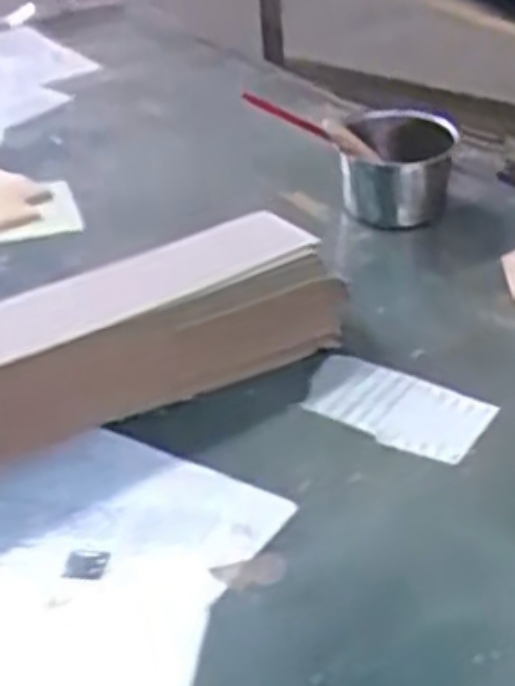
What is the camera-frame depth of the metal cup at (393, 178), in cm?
113.6
